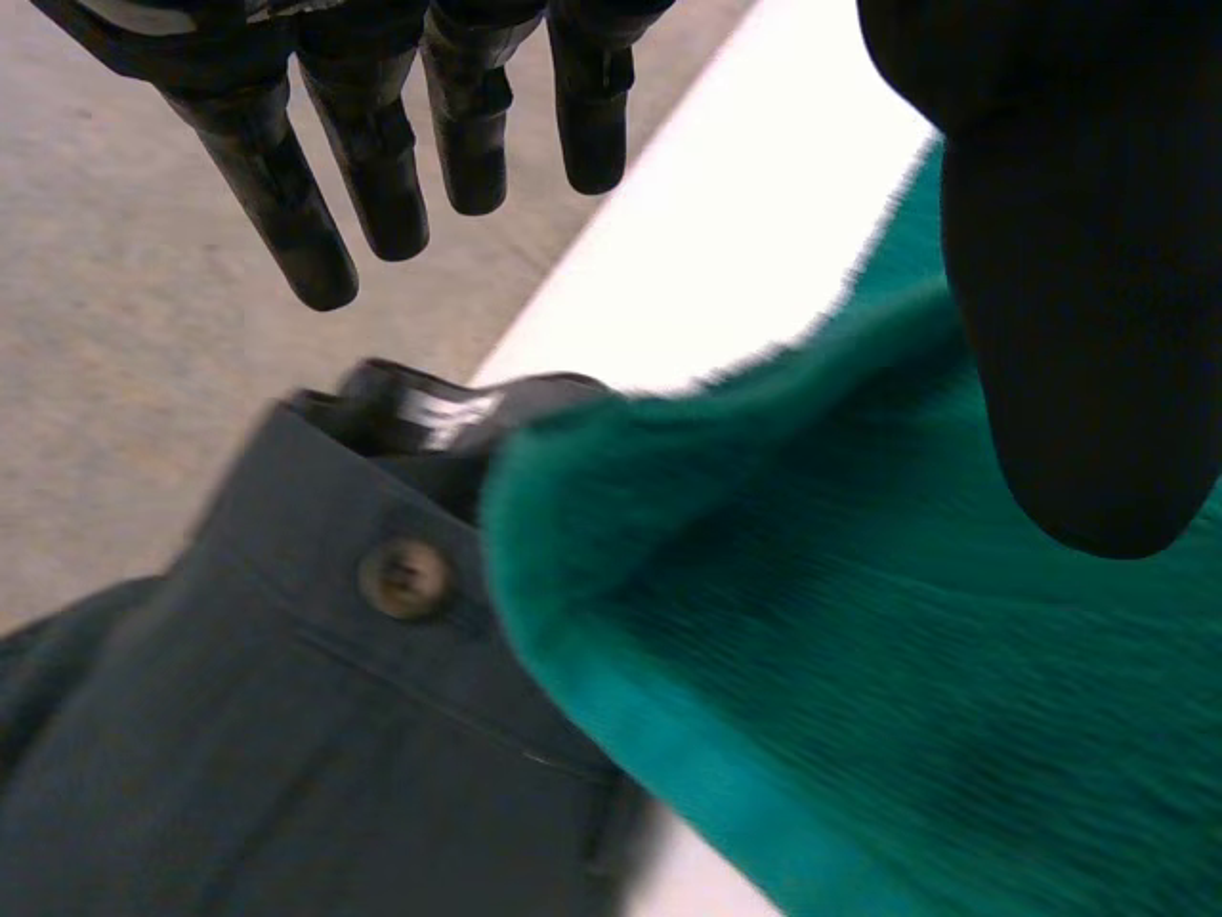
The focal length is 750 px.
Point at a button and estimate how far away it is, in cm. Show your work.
Pixel: (403, 575)
Edge pixels: (358, 579), (451, 579)
Size in the image = 451 - 358 = 93 px
Real size ≈ 2.1 cm
Distance = focal length · real size / size in the image = 750 · 2.1 / 93 = 16.9 cm
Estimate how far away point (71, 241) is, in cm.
51.0
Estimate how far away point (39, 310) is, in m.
0.51
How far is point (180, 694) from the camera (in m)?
0.17
